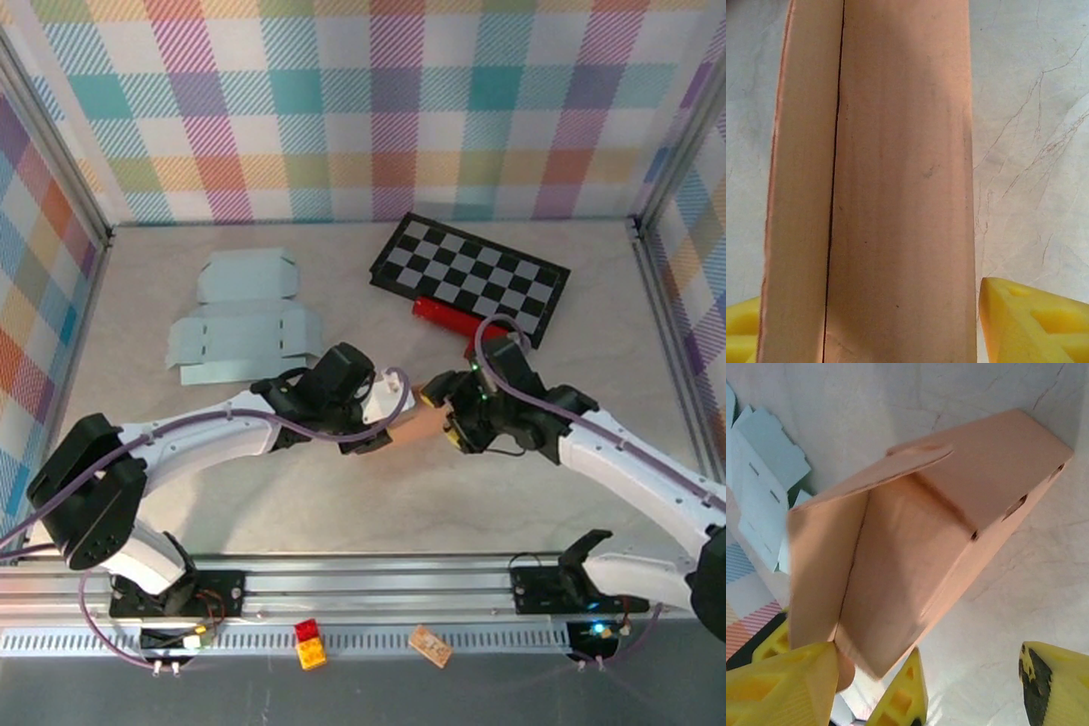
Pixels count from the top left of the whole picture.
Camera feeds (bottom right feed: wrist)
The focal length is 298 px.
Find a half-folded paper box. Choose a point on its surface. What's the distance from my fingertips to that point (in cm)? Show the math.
Where the fingertips would meet: pixel (927, 657), depth ≈ 9.3 cm
Half-folded paper box: pixel (934, 552), depth ≈ 9.7 cm
Ahead = object depth − fingertip depth = 9.7 − 9.3 = 0.4 cm
Right of the fingertips ≈ 0.2 cm
Down from the fingertips ≈ -3.3 cm
Straight-line distance = √(ahead² + right² + down²) = √(0.4² + 0.2² + (-3.3)²) = 3.3 cm
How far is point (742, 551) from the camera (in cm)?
73.2
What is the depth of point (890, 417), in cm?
22.3
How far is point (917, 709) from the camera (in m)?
0.15
